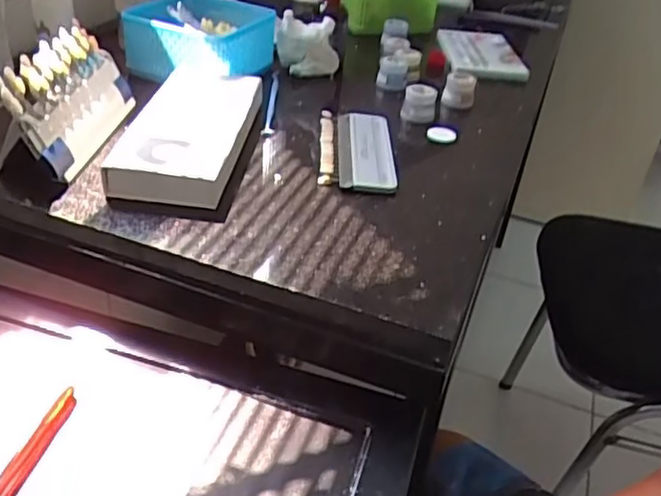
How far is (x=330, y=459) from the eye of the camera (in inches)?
16.56

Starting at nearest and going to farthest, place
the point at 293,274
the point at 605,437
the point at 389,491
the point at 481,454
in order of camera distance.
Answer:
the point at 389,491
the point at 293,274
the point at 481,454
the point at 605,437

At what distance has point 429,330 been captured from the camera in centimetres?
41.9

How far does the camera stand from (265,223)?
0.50 m

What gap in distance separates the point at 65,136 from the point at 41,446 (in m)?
0.25

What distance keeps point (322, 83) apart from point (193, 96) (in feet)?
0.54

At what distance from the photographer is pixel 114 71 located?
621 mm

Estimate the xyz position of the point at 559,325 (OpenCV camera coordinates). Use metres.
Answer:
(0.326, 0.111, 0.942)

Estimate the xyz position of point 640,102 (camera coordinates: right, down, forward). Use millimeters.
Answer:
(667, -312, 1417)

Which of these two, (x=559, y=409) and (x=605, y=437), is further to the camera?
(x=559, y=409)

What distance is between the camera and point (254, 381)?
46.2 cm

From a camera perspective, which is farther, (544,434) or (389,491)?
(544,434)

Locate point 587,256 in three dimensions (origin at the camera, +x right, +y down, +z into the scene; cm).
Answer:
(40.0, 1.3, 102.8)

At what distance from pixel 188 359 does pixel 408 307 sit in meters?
0.16

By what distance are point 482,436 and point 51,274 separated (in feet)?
3.51

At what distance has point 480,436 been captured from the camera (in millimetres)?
1361

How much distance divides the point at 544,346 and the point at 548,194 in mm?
300

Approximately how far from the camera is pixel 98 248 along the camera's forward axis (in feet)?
1.59

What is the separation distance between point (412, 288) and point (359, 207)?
0.342 ft

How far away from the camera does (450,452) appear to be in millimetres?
685

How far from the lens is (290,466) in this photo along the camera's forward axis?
1.352 feet

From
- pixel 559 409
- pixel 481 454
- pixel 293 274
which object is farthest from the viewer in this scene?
pixel 559 409

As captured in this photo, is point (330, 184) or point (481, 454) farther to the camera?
point (481, 454)
